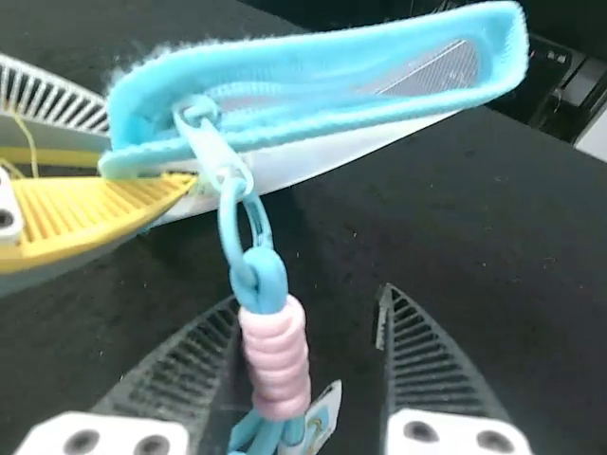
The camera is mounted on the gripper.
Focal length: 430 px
the pink bead at (274, 355) or the spot at pixel (584, 153) nearer to camera
Return JSON.
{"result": "pink bead at (274, 355)"}
the spot at pixel (443, 121) or the spot at pixel (214, 416) nearer to camera
Return JSON.
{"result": "spot at pixel (214, 416)"}
the spot at pixel (121, 39) or the spot at pixel (389, 275) nearer to camera
Return JSON.
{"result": "spot at pixel (389, 275)"}
